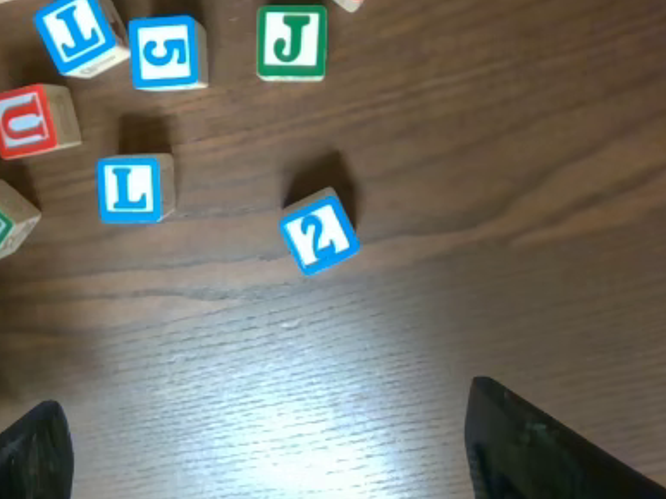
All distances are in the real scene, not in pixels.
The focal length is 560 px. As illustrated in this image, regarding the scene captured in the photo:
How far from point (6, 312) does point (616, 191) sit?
0.327m

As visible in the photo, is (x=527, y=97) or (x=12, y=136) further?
(x=527, y=97)

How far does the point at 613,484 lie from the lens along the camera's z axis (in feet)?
0.219

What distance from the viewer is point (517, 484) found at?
8.8cm

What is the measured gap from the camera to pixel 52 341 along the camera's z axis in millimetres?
298

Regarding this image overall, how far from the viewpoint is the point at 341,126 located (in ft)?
0.914

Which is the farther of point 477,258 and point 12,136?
point 477,258

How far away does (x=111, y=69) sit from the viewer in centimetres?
26.5

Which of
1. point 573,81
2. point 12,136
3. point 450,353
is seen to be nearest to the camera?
point 12,136

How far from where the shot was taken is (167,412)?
0.310m

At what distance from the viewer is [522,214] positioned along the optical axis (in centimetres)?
29.3

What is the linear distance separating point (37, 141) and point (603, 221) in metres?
0.277

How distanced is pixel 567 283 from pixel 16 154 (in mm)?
279

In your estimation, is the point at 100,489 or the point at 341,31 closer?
the point at 341,31

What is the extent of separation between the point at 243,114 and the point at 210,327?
0.378ft

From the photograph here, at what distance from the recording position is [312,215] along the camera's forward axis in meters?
0.258

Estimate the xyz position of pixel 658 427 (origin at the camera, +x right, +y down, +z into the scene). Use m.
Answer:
(0.169, 0.093, 0.323)

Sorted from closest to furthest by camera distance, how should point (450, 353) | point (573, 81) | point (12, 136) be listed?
point (12, 136)
point (573, 81)
point (450, 353)

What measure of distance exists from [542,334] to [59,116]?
26.7cm

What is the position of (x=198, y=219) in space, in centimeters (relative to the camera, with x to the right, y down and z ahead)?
(-7.1, -1.6, 28.6)

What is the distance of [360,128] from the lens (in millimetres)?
279

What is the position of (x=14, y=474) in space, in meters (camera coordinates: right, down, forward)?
(-0.045, 0.032, 0.074)

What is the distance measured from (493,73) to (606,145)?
6.5cm
